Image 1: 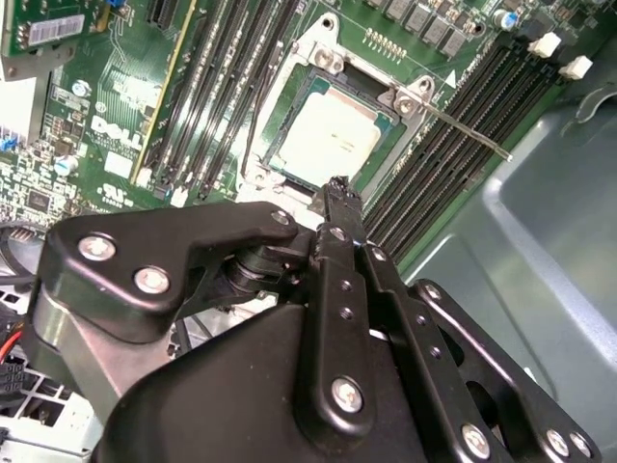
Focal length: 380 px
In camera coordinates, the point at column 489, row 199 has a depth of 212 millimetres.
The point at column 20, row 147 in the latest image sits 203 millimetres from the camera.
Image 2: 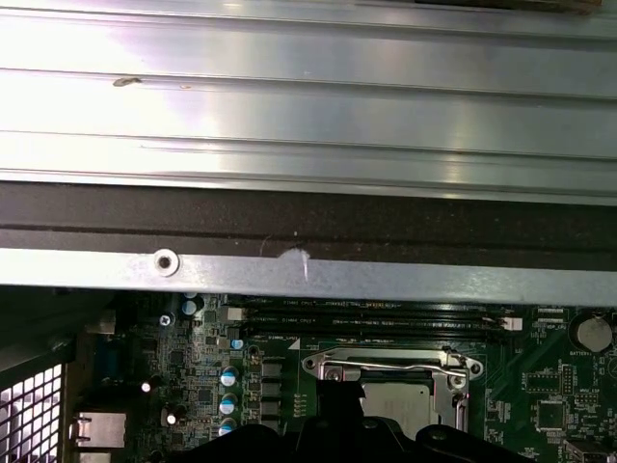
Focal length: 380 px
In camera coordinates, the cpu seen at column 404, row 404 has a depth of 207 millimetres.
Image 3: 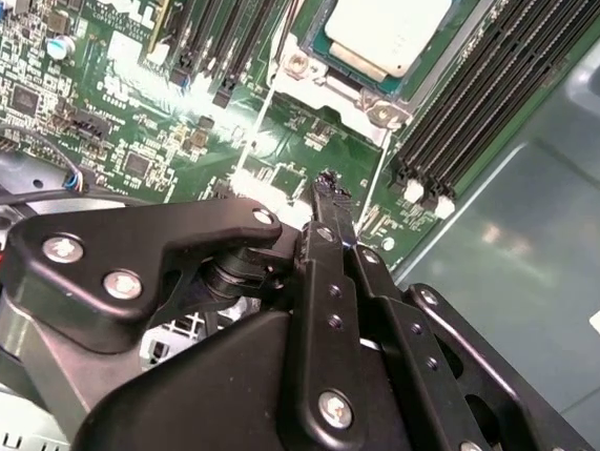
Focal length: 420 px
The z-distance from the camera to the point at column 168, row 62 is 176 millimetres.
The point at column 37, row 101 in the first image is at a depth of 183 millimetres.
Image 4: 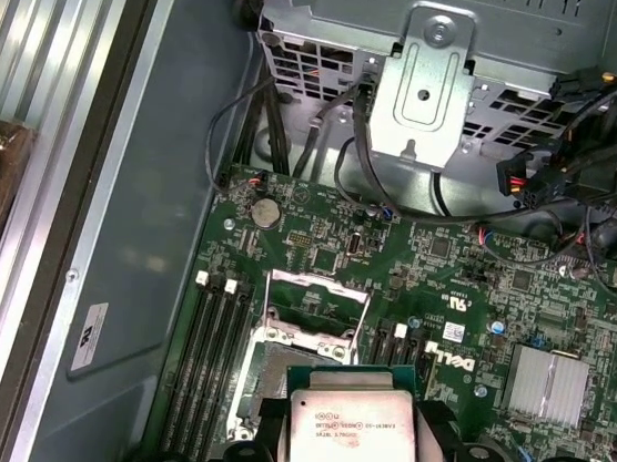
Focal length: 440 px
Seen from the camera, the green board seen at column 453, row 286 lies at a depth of 300 millimetres.
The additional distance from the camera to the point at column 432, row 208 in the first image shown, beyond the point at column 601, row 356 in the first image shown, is 96 millimetres.
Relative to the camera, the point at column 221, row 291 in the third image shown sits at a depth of 110 millimetres.
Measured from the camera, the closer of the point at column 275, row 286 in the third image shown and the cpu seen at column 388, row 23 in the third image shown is the point at column 275, row 286 in the third image shown.
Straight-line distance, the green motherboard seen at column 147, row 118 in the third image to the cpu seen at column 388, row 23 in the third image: 120 millimetres.
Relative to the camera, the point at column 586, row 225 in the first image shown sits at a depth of 157 millimetres.
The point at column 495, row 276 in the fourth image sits 298 millimetres from the camera.
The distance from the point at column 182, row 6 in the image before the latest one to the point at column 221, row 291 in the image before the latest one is 126 millimetres.
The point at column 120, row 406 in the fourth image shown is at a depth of 266 millimetres.
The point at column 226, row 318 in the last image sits 304 millimetres from the camera.
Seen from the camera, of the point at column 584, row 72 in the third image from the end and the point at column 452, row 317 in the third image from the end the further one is the point at column 584, row 72 in the third image from the end.
